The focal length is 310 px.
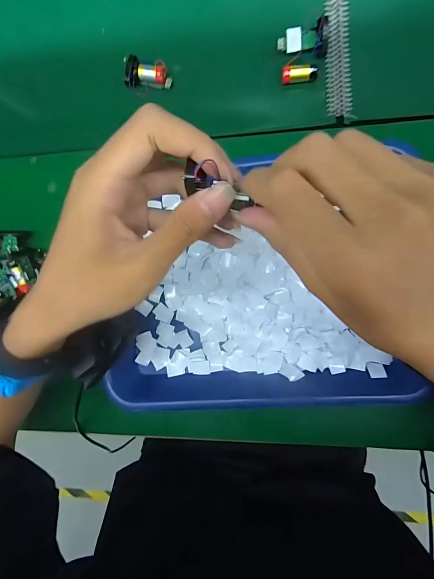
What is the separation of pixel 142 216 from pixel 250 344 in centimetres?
19.6

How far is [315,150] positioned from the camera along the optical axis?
128 mm

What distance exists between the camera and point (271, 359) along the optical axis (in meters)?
0.329

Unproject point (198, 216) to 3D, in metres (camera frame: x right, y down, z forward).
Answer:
(-0.010, -0.038, 0.159)

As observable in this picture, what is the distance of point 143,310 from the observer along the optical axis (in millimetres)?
356

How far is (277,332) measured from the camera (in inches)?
12.87

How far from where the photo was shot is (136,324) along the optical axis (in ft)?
1.174

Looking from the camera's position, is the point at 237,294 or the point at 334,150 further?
the point at 237,294

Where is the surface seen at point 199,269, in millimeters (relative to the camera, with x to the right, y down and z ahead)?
(-19, -22, 342)

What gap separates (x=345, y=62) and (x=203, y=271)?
275 mm

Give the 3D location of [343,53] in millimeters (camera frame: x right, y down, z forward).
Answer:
(139, -258, 337)

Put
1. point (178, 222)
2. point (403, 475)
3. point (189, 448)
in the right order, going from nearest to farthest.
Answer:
point (178, 222) < point (189, 448) < point (403, 475)

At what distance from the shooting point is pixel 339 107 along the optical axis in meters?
0.334

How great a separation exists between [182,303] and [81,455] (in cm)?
64.4

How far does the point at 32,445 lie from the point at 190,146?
2.637 ft

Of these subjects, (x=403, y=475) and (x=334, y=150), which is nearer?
(x=334, y=150)

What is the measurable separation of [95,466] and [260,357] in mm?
672

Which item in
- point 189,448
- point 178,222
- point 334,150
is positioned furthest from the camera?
point 189,448

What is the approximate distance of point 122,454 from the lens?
797 mm

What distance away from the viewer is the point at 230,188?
0.497ft

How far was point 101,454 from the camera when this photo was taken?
2.575ft

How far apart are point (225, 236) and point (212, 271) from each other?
0.456 feet
